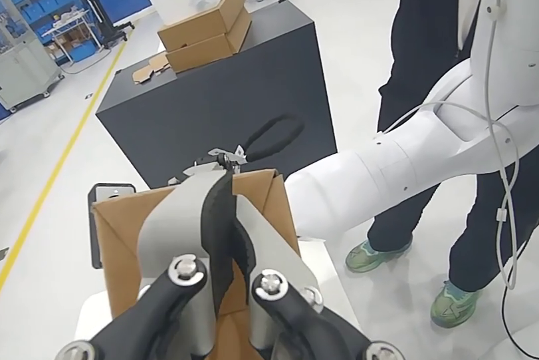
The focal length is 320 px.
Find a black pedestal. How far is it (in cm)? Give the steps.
Location: (165, 122)
Opposite edges: (127, 156), (322, 70)
Span in pixels = sqrt((322 - 127)^2 + (156 - 70)^2) = 213 px
Actual span ≈ 70.5 cm
Depth = focal length * actual span / span in pixels = 320 * 70.5 / 213 = 105.9 cm
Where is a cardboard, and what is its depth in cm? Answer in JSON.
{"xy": [218, 20], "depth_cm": 86.5}
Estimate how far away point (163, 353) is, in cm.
7.7
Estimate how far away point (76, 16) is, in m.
5.060
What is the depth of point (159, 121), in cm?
104.0
